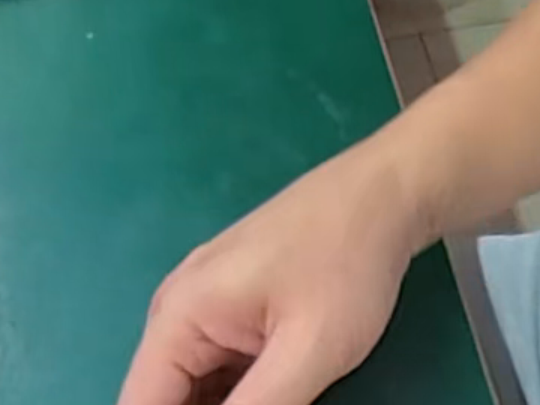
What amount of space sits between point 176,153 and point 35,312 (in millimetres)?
97

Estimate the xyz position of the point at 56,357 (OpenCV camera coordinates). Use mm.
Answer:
(-89, 65, 362)

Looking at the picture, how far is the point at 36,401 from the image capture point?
0.354 m

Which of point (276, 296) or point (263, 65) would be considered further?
point (263, 65)

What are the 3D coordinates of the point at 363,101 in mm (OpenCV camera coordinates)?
(47, -50, 428)

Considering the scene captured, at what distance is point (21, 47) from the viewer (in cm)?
43.9

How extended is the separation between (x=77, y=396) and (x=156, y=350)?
7.7 cm

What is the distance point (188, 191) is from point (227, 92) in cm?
5.8

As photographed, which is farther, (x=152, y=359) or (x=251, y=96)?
(x=251, y=96)

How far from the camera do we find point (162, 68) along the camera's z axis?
43.1 cm

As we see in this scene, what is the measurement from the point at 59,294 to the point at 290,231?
0.128 metres

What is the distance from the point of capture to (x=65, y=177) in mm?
404

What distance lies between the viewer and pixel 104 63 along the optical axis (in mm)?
431

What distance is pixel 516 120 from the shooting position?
316 millimetres

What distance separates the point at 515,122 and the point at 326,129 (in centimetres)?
12.1

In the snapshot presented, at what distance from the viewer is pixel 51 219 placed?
1.292 feet

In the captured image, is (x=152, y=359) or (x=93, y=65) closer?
(x=152, y=359)

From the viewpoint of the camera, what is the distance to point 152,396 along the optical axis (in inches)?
11.62

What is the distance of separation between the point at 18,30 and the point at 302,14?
0.474ft

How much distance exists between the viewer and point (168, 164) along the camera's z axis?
0.408 metres

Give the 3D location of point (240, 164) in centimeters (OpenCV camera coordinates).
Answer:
(-1.4, -1.8, 40.7)
